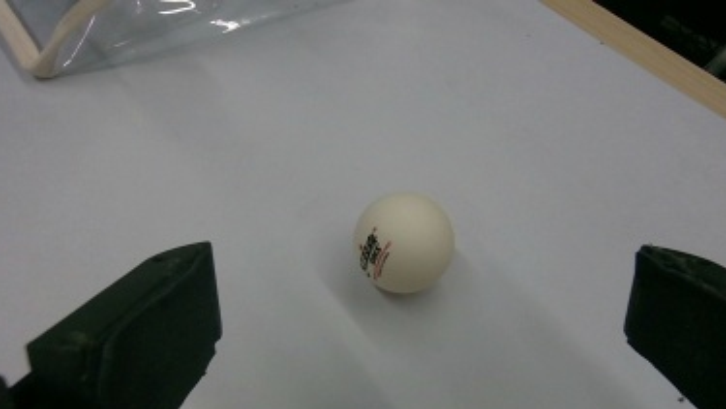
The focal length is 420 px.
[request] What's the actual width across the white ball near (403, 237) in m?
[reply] 0.037
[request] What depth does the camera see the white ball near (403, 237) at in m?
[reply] 0.150
